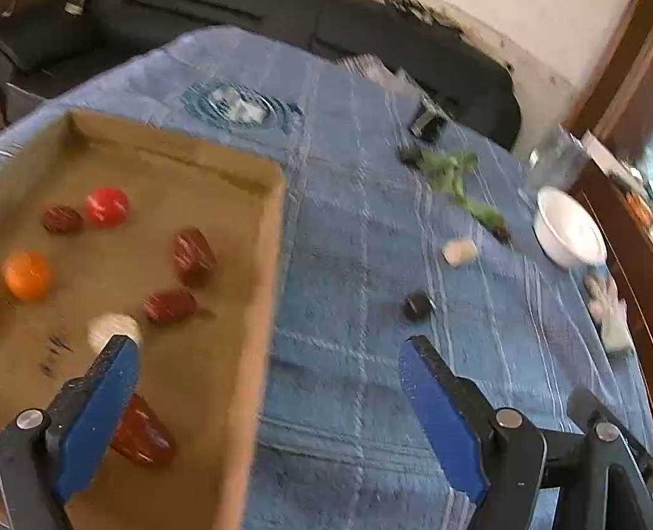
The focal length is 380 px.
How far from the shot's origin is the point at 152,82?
389 mm

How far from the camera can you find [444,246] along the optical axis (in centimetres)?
40.3

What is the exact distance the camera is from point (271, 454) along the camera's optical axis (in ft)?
0.641

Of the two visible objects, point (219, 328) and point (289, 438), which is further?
point (219, 328)

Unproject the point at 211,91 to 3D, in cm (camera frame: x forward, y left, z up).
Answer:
(43.4, 14.2, 22.2)

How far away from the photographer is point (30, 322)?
169 millimetres

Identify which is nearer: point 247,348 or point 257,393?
point 257,393

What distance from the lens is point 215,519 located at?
0.506 ft

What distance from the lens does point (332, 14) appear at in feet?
3.786

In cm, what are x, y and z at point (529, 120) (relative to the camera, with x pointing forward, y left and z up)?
(148.0, -95.5, 62.8)

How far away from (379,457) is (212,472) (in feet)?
0.347

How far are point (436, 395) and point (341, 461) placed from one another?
0.147 meters

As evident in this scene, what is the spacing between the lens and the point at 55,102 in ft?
0.981

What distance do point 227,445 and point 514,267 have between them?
380 millimetres

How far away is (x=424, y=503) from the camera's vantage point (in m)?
0.206

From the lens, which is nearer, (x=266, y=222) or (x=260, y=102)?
(x=266, y=222)

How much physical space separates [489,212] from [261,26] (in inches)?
44.70

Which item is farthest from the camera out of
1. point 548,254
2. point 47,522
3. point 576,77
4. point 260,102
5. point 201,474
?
point 576,77

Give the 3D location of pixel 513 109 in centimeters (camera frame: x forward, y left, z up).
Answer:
(128.4, -76.2, 58.8)

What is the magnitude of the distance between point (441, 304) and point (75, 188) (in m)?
0.332

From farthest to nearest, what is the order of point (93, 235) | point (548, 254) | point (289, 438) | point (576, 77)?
point (576, 77)
point (548, 254)
point (93, 235)
point (289, 438)

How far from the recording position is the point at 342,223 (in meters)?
0.357

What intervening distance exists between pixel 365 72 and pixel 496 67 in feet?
2.195
